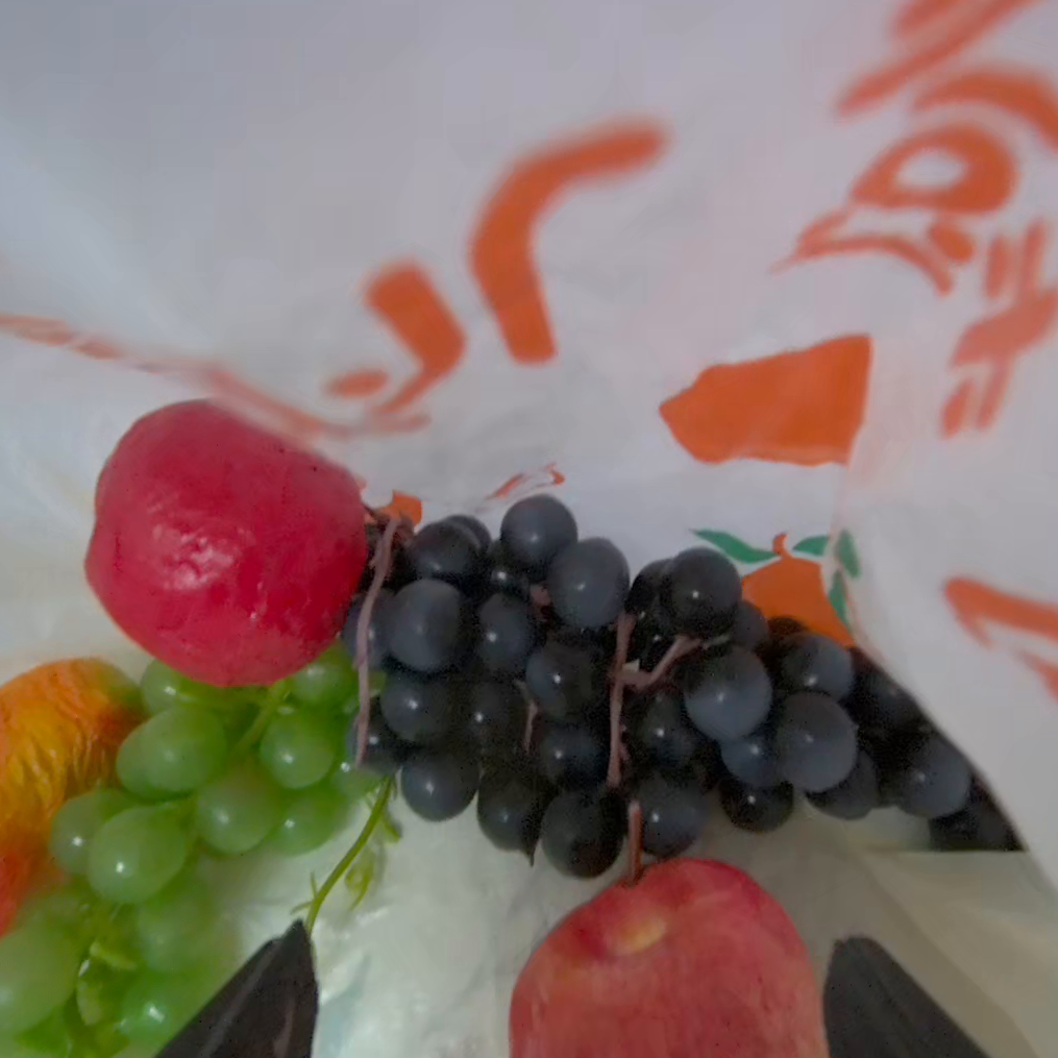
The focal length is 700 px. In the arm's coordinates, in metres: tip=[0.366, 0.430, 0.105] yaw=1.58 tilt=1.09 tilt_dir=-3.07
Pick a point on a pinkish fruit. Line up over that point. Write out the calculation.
Pinkish fruit: pixel (662, 1046)
Spot straight below the gripper: (600, 1016)
Offset right in the image ≈ 0.011 m
Offset up in the image ≈ -0.004 m
Image right, in the arm's axes = (cos(yaw), sin(yaw)) = (cos(1.58), sin(1.58)) = (-0.009, 1.000)
Image up, in the arm's axes = (-sin(yaw), cos(yaw)) = (-1.000, -0.009)
Move = offset right × image right + offset up × image up = 0.011 × (-0.009, 1.000) + (-0.004) × (-1.000, -0.009) = (0.004, 0.011) m
New position = tip + move = (0.366, 0.430) + (0.004, 0.011) = (0.370, 0.441) m
Length of the move = √(0.004² + 0.011²) = 0.012 m
Lined up before the move (within 0.02 m)? 0.012 < 0.02, so yes
